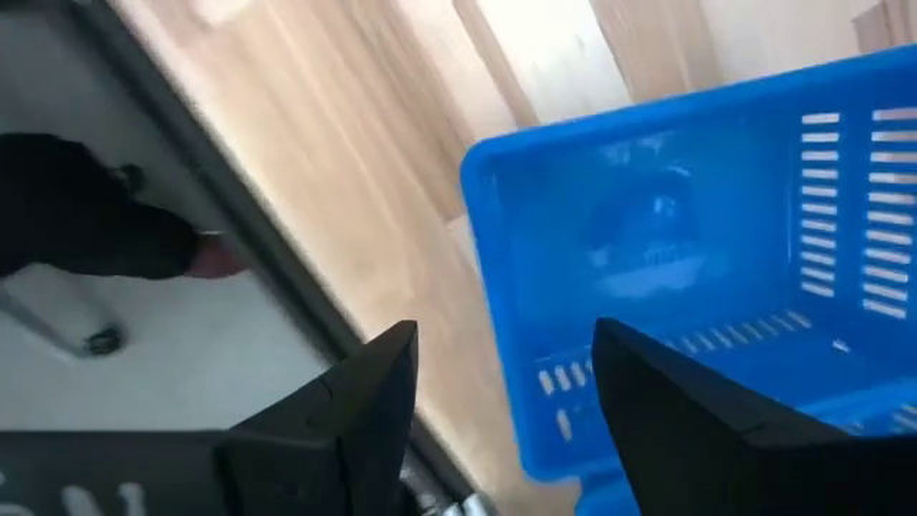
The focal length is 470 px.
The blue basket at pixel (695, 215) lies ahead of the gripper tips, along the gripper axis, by 10 centimeters.
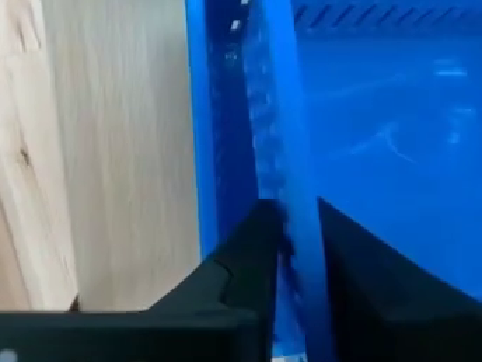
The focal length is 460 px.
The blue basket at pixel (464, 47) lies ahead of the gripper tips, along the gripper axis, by 7 centimeters.
